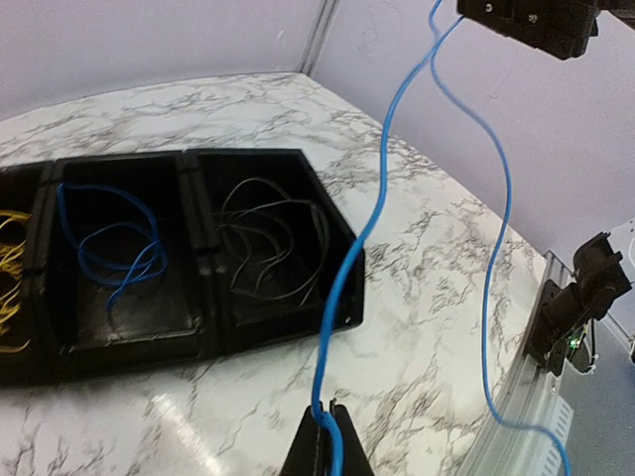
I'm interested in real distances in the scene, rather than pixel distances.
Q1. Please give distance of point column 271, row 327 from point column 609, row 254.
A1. 0.407 metres.

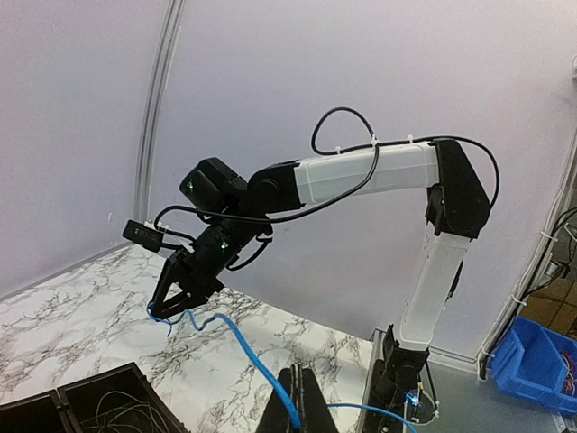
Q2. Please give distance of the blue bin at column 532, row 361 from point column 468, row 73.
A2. 0.735 metres.

